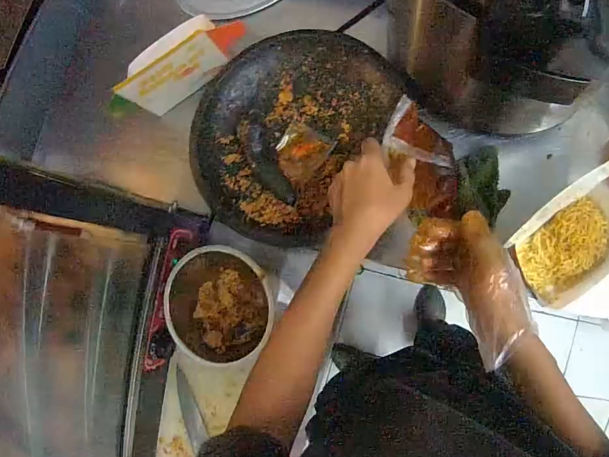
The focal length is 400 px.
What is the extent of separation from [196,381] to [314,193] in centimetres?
36.3

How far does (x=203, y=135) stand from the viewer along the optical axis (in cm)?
60.7

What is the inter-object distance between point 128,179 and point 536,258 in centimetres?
76.5

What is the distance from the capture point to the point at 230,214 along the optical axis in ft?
1.956

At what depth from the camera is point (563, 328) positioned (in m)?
1.253

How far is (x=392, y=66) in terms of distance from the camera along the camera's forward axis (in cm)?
57.3

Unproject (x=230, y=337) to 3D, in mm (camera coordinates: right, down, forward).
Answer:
(-111, 161, 574)

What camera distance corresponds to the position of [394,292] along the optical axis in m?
1.325

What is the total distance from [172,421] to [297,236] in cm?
40.8

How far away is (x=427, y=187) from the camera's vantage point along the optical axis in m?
0.572

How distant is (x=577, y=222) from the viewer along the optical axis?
0.503m

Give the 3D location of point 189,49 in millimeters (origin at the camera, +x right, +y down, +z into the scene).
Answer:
(-182, -272, 557)

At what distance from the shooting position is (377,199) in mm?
420

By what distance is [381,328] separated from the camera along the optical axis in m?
1.298

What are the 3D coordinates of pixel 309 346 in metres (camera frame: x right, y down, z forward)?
(0.003, 0.122, 0.405)

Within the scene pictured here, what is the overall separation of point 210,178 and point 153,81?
18.5 centimetres
